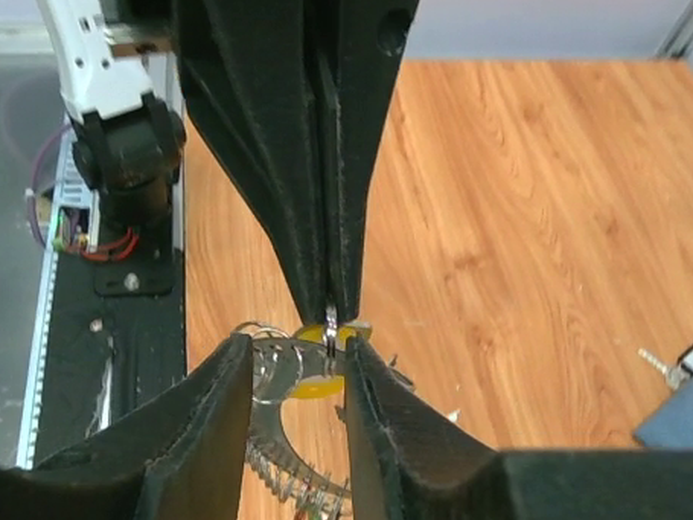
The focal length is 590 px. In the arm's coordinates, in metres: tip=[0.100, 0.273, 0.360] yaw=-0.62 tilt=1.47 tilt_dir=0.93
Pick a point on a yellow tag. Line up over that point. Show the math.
Yellow tag: pixel (316, 389)
Going straight down, the gripper lands at: (289, 390)
Gap right in the image ≈ 0.008 m
Gap up in the image ≈ 0.002 m
Image right, in the arm's axes = (cos(yaw), sin(yaw)) = (cos(-0.62), sin(-0.62)) = (0.814, -0.581)
Image up, in the arm's axes = (-sin(yaw), cos(yaw)) = (0.581, 0.814)
Move = gap right * image right + gap up * image up = 0.008 * (0.814, -0.581) + 0.002 * (0.581, 0.814) = (0.008, -0.003) m
New position = tip + move = (0.100, 0.273) + (0.008, -0.003) = (0.108, 0.270) m
Length of the move = sqrt(0.008^2 + (-0.003)^2) = 0.009 m
Lined up already (within 0.02 m)? 0.009 < 0.02, so yes
